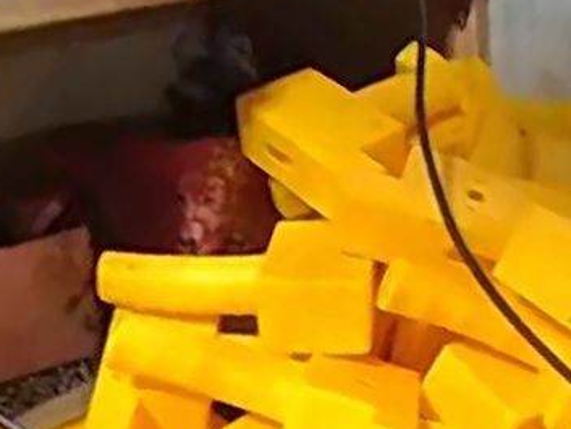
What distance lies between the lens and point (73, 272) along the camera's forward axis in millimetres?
733

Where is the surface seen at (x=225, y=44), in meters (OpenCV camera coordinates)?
(-0.056, -0.160, 1.025)

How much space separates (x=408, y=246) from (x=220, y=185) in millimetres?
197

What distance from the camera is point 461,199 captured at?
0.59 metres

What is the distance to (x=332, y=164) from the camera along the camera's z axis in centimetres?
63.0

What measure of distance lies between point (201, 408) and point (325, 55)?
0.45 meters

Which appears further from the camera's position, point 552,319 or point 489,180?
point 489,180

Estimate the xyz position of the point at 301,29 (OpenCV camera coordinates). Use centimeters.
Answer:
(1.4, -16.2, 94.7)

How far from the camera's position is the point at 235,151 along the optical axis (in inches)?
29.27

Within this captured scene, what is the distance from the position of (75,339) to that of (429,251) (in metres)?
0.27

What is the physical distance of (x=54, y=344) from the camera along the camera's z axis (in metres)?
0.73

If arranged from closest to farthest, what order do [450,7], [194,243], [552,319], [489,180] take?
1. [552,319]
2. [489,180]
3. [194,243]
4. [450,7]

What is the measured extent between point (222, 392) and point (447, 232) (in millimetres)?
145

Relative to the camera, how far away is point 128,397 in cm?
59.7

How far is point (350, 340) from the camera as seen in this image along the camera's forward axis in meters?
0.59

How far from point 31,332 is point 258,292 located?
19.2 cm

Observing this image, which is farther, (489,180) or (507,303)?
(489,180)

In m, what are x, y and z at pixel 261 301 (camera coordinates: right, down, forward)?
(-0.013, 0.049, 0.604)

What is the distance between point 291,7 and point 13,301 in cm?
35.1

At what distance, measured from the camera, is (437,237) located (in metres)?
0.57

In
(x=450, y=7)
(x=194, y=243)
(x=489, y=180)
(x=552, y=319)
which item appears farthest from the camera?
(x=450, y=7)

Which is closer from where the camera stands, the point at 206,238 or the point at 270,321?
the point at 270,321

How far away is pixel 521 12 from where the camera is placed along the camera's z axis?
0.93 meters
